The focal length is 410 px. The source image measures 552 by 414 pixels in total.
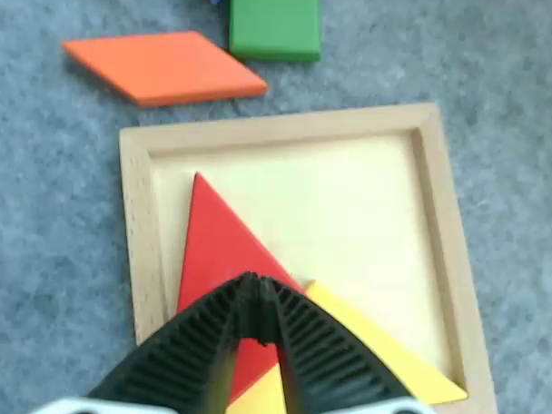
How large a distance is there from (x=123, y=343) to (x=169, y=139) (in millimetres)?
74

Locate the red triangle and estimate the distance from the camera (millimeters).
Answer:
(211, 243), 143 millimeters

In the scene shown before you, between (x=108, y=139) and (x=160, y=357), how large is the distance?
0.096 meters

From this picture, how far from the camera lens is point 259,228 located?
0.153 metres

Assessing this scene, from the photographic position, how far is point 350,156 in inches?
6.30

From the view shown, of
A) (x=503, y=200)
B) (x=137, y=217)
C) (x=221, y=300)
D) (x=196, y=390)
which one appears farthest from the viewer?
(x=503, y=200)

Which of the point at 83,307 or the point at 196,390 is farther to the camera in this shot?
the point at 83,307

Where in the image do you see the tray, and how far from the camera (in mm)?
[137,234], 143 mm

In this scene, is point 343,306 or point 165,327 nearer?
point 165,327

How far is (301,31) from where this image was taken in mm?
158

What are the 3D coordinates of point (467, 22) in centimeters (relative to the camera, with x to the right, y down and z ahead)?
(8.3, -8.0, 17.6)

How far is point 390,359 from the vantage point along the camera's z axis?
143 mm

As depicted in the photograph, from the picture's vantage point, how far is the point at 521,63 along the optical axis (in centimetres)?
17.6

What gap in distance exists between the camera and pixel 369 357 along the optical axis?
88 mm

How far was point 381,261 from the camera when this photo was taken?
0.155 m

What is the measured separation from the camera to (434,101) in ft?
0.554

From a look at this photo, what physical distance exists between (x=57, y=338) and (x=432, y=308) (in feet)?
0.443

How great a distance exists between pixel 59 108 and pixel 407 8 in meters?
0.146

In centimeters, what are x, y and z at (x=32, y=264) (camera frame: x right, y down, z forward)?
(-8.5, 2.0, 14.6)
